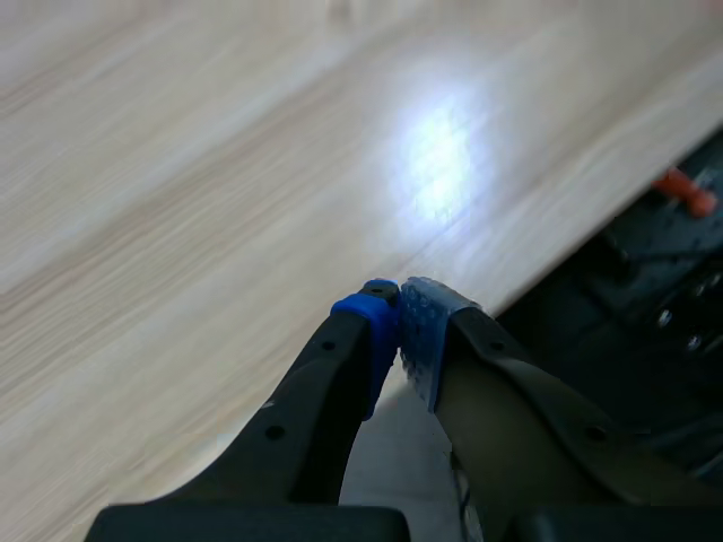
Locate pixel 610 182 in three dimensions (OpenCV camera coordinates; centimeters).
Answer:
(14.0, -5.6, 25.2)

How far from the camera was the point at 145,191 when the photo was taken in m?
0.297

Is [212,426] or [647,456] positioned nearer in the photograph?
[647,456]

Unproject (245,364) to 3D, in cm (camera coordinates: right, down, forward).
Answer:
(-6.4, 4.5, 23.6)

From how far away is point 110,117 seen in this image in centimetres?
33.3

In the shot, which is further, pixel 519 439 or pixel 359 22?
pixel 359 22

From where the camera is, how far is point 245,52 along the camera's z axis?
34.2 cm

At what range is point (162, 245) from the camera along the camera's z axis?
10.89 inches

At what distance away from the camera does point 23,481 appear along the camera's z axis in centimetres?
22.6

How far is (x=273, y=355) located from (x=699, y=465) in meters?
0.358

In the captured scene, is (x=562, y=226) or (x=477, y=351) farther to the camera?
(x=562, y=226)

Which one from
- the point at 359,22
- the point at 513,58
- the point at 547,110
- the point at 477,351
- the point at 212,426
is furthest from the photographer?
the point at 359,22

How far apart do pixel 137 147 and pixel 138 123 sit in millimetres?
24

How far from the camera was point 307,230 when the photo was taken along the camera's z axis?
26.6 centimetres

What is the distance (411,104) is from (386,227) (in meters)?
0.097

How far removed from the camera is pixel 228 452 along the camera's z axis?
0.063 meters

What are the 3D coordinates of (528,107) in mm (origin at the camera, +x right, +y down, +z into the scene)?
(104, -110, 282)

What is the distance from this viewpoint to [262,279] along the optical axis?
256 mm

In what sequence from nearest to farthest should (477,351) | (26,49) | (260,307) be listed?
(477,351) < (260,307) < (26,49)

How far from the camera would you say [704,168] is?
1.639ft

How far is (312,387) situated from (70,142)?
350 mm

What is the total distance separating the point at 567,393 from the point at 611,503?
0.066ft
